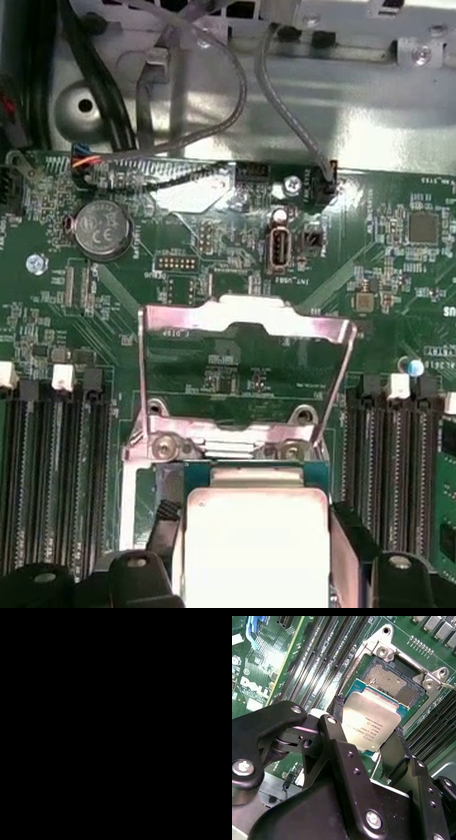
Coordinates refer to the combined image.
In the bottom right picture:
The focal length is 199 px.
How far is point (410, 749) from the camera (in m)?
0.197
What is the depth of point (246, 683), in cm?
17.3
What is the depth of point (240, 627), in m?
0.130
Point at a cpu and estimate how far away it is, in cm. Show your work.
Position in the image: (374, 715)
Endpoints: (343, 705), (391, 732)
Size in pixels = √((391 − 343)² + (732 − 705)²) = 55 px
Physical size ≈ 4.2 cm
Distance from the camera = focal length × physical size ÷ size in pixels = 199 × 4.2 ÷ 55 = 15.2 cm
